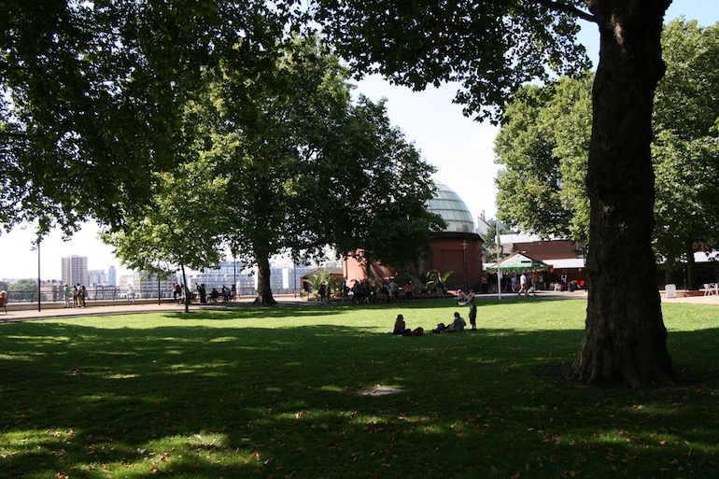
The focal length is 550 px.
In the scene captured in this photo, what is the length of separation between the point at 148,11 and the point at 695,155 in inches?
1214

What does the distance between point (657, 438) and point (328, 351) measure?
333 inches

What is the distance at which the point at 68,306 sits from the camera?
3812 cm

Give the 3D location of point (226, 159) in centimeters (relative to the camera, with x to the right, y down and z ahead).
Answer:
(-780, -471, 3209)

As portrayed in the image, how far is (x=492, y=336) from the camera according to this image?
50.6 feet

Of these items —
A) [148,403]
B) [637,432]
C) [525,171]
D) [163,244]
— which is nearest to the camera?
[637,432]

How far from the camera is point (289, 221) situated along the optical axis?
121 feet

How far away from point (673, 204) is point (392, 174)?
1751 cm

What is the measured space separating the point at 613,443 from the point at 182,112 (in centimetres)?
1243

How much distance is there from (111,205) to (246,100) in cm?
657

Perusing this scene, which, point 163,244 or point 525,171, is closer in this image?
point 163,244

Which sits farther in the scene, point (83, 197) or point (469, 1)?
point (83, 197)

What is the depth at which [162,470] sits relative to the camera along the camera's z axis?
17.1ft

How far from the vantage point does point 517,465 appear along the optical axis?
520 cm

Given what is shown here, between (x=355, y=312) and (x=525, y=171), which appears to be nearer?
(x=355, y=312)

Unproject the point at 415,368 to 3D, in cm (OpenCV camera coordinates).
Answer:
(107, 248, 1054)

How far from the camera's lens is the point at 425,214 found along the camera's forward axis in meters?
38.2

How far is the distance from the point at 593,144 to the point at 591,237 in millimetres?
1497

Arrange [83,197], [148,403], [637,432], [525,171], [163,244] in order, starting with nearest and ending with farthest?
[637,432], [148,403], [83,197], [163,244], [525,171]

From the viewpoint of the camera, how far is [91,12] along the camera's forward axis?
13.3m

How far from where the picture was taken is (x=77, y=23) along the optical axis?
1239 centimetres

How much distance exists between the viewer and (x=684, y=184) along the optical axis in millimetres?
31312

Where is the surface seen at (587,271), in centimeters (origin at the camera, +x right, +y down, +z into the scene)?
(373, 52, 895)
